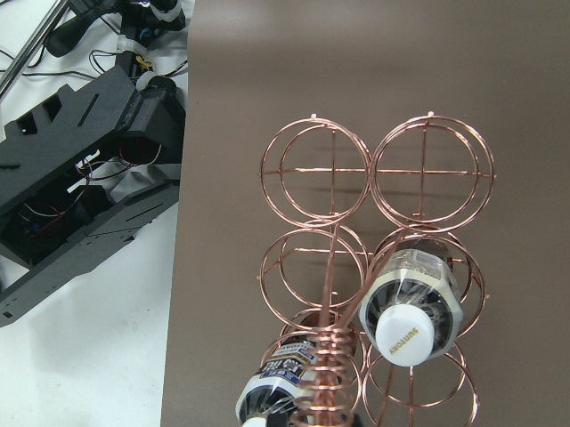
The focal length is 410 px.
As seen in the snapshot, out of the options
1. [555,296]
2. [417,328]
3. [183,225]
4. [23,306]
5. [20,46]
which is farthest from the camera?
[20,46]

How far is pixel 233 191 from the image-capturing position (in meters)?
0.49

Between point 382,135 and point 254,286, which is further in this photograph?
point 254,286

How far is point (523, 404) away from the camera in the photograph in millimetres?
435

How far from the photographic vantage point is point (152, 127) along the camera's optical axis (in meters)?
0.49

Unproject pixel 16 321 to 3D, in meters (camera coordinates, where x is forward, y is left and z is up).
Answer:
(0.721, 0.470, -0.185)

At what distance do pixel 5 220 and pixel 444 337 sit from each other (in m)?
0.49

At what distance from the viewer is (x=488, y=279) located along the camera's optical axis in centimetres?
43.5

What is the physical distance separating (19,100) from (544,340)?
2.667ft

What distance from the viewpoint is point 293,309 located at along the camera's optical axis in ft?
1.58

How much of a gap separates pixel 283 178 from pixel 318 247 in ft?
0.29

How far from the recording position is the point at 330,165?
464 mm

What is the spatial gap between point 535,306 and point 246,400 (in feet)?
1.05

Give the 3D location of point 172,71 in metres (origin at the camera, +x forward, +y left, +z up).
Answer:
(0.612, 0.167, 0.213)

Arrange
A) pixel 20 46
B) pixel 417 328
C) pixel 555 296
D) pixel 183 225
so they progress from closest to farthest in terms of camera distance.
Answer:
pixel 417 328, pixel 555 296, pixel 183 225, pixel 20 46

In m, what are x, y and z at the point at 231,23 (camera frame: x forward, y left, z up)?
(0.478, 0.063, 0.222)

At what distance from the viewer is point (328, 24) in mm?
454

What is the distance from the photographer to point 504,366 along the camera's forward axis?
17.19 inches

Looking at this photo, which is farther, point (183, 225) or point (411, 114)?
point (183, 225)

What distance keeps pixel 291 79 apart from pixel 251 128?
0.07 meters

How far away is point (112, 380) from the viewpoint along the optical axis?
2.246ft

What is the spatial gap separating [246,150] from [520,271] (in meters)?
0.32

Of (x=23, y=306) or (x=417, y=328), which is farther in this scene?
(x=23, y=306)
